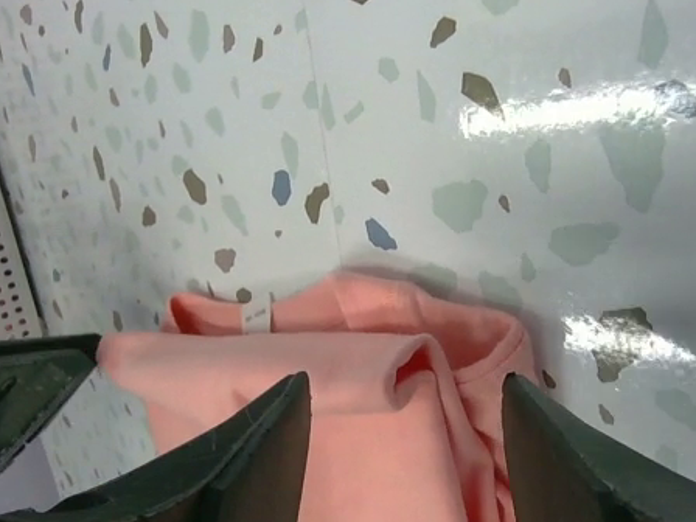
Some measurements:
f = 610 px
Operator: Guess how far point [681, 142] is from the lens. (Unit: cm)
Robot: 13.6 centimetres
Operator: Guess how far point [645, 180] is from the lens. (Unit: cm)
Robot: 14.4 centimetres
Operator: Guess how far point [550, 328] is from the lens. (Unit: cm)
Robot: 17.4 centimetres
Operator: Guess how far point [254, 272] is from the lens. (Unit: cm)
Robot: 28.8 centimetres
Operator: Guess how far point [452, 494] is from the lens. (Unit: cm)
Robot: 18.2 centimetres
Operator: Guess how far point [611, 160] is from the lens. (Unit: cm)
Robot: 15.0 centimetres
